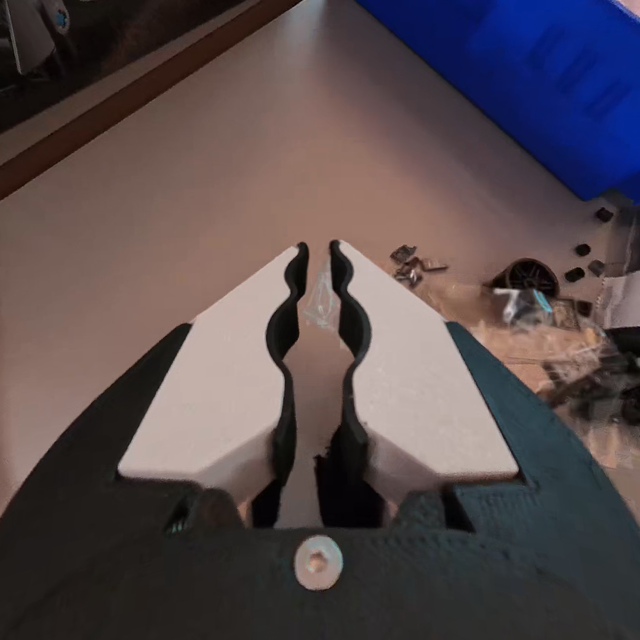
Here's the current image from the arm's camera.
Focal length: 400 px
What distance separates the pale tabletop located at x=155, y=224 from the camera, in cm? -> 23.0 cm or so.
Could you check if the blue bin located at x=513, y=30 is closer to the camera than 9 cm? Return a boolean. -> False
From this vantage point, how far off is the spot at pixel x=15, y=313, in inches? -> Somewhere near 8.2 in.
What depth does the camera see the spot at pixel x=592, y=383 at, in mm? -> The camera is 215 mm from the spot at pixel x=592, y=383.
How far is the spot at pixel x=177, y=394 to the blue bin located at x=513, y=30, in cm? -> I get 27.1 cm.
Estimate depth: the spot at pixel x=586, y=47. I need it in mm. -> Around 196 mm.
